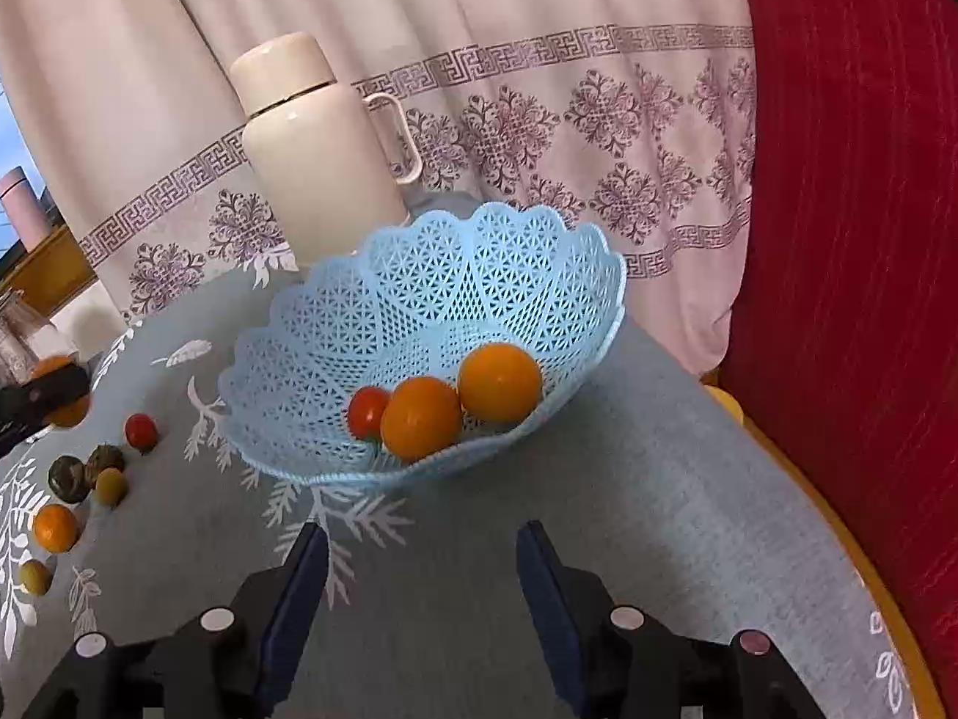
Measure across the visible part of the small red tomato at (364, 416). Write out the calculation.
True size ~ 2.7 cm
Edge pixels: (360, 438), (372, 386)
Size in the image = sqrt((372 - 360)**2 + (438 - 386)**2) = 53 px
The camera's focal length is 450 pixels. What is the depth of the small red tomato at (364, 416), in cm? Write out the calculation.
Distance = focal length * true size / size in the image = 450 * 2.7 / 53 = 22.9 cm
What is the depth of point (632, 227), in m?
0.656
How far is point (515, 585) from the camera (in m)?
0.150
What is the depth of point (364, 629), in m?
0.157
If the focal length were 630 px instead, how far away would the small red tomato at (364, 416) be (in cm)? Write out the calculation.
Distance = focal length * true size / size in the image = 630 * 2.7 / 53 = 32.1 cm
